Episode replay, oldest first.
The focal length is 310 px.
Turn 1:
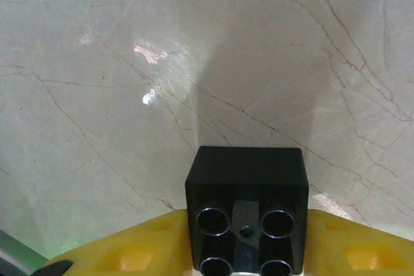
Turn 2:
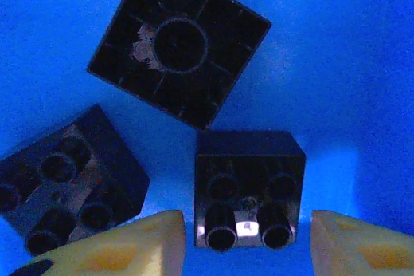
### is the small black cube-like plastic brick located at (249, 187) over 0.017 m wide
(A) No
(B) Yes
B

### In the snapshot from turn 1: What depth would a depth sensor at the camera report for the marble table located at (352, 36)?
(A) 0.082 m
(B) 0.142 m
A

